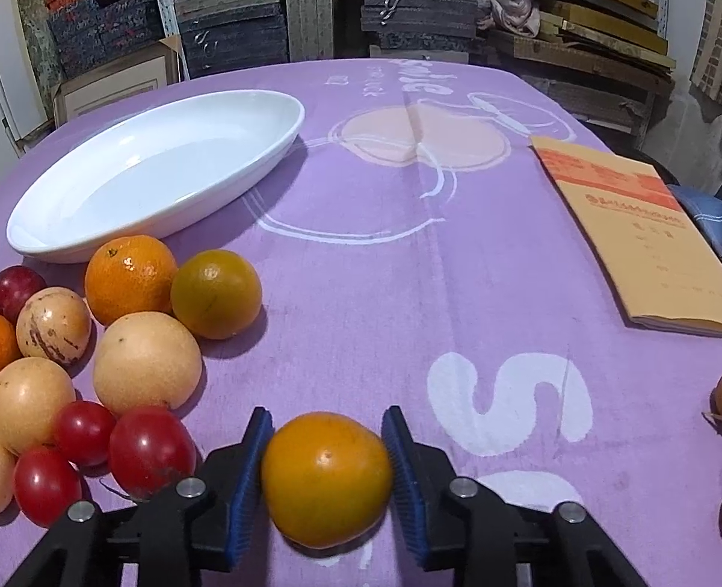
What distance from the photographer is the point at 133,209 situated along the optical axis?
22.4 centimetres

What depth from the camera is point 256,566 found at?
91 mm

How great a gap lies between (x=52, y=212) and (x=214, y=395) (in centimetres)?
25.8

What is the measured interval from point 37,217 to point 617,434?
411mm

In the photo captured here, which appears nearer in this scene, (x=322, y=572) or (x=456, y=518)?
(x=456, y=518)

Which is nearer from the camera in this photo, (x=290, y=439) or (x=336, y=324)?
(x=290, y=439)

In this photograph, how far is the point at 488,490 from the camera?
72 millimetres

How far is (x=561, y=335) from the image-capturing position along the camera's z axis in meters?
0.155

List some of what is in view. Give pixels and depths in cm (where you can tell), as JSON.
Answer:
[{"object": "orange-yellow tangerine", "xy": [325, 479], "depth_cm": 8.4}, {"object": "brown envelope", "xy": [643, 238]}]

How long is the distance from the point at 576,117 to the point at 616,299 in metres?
1.333

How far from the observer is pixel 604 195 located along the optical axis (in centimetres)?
23.9

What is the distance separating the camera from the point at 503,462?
116mm

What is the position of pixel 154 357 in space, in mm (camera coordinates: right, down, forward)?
(-73, 22, 116)

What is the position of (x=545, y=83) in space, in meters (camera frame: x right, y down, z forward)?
(0.666, -0.752, 1.039)

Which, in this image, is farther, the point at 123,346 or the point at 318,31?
the point at 318,31

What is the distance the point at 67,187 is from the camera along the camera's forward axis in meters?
0.257

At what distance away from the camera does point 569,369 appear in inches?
5.62

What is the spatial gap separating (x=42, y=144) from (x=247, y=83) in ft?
1.464
